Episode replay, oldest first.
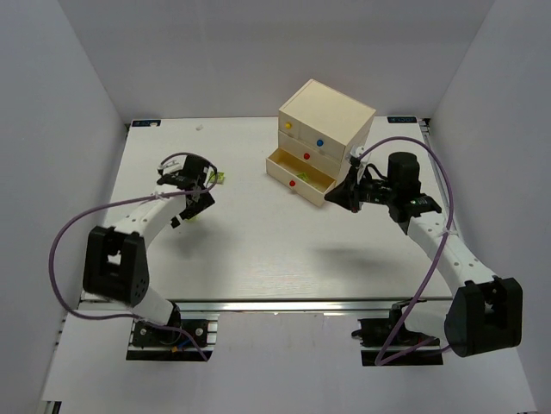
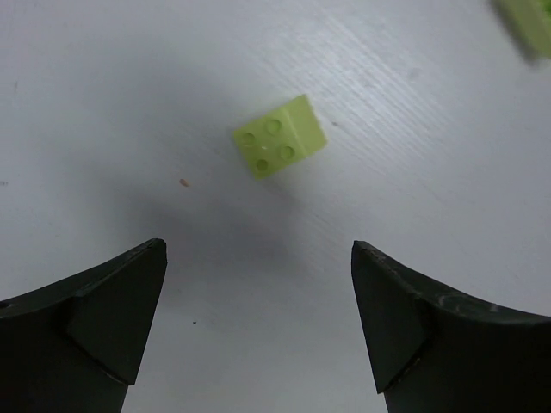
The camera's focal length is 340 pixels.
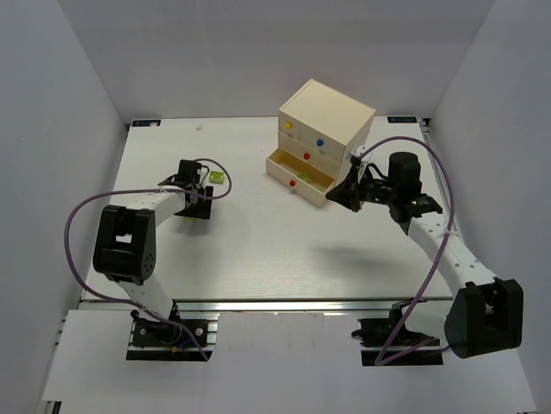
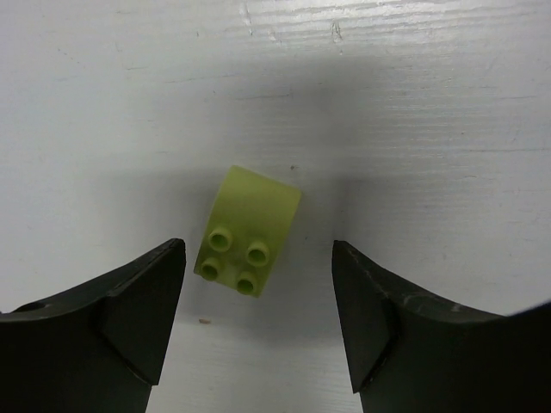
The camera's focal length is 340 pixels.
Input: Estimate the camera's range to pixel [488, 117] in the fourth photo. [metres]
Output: 0.119 m
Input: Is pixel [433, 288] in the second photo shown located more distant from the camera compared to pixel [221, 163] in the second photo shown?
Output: no
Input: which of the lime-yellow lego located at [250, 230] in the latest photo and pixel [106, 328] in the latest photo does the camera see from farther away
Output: the lime-yellow lego located at [250, 230] in the latest photo
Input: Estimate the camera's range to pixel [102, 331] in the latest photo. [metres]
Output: 0.079 m
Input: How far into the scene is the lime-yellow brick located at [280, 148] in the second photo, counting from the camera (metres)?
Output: 0.188 m
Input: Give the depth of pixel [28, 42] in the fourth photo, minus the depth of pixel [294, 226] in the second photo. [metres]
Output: -0.087 m
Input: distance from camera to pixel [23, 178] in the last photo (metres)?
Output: 0.164 m
